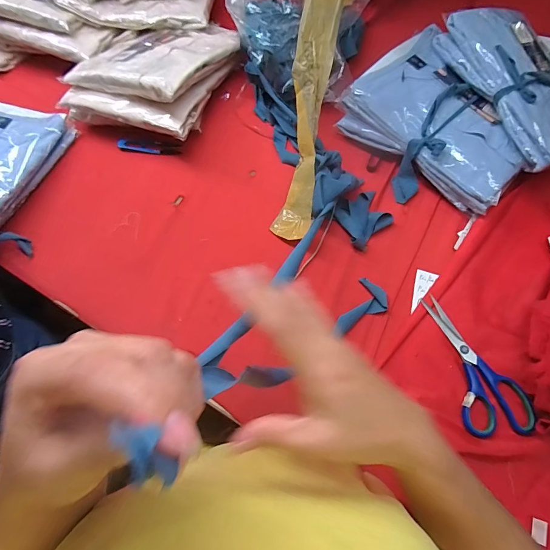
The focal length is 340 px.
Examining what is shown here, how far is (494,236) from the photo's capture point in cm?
48.1

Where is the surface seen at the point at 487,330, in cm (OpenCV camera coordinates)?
(27.6, 7.1, 43.6)

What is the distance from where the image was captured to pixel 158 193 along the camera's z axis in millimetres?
547

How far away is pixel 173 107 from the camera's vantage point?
51.5 cm

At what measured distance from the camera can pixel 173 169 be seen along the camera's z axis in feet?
1.842

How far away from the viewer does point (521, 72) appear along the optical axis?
0.463m

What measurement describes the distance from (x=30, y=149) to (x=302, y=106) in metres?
0.414

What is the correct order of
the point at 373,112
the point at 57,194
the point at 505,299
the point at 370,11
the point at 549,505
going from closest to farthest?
the point at 549,505
the point at 505,299
the point at 373,112
the point at 57,194
the point at 370,11

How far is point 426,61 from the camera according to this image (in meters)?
0.513

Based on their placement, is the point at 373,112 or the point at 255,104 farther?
the point at 255,104

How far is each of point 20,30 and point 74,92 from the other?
15.8 centimetres

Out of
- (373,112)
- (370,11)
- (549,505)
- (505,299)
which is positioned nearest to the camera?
(549,505)

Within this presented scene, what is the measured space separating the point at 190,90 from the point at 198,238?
222mm

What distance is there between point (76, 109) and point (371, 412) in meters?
0.629

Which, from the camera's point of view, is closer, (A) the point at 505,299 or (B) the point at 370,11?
(A) the point at 505,299

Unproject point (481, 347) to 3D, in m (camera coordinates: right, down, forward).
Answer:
(0.264, 0.092, 0.429)

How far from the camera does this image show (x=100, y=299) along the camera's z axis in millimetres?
491

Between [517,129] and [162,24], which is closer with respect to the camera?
[517,129]

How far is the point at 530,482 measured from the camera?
366 millimetres

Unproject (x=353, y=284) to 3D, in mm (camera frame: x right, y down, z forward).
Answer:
(110, 13, 474)

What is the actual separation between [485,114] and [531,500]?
490mm

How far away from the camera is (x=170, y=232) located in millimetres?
521

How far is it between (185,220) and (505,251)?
18.15 inches
